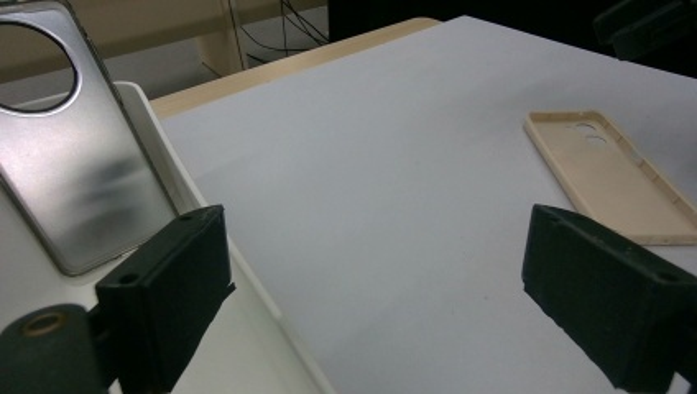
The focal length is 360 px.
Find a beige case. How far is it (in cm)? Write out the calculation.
Pixel: (613, 176)
Edges: (539, 111), (673, 245)
Apparent span = √((673 − 539)² + (245 − 111)²) = 190 px
Actual span ≈ 17.2 cm
Distance = focal length × actual span / apparent span = 360 × 17.2 / 190 = 32.6 cm
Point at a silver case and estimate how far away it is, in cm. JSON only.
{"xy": [74, 164], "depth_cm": 22.5}
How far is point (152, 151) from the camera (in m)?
0.252
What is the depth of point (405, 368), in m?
0.197
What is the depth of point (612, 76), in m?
0.444
